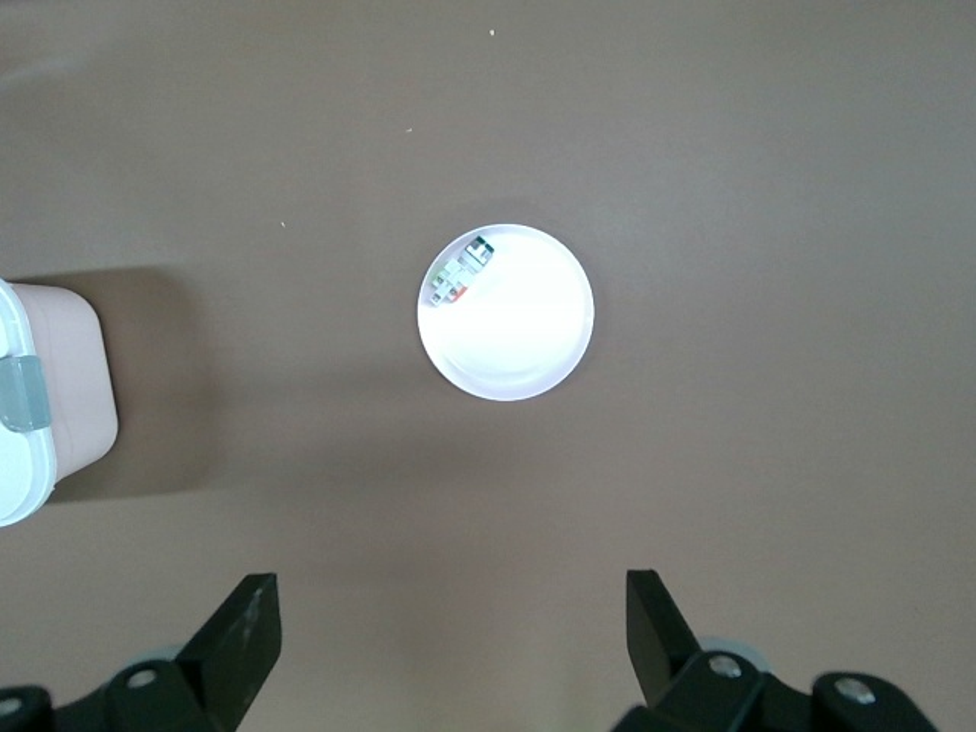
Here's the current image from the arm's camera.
- width of the pink plate @ 519,327 in scene: 0.186m
- line length the pink plate @ 519,327 to the box @ 46,397: 0.444m
- the pink plate @ 519,327 depth estimate: 0.630m
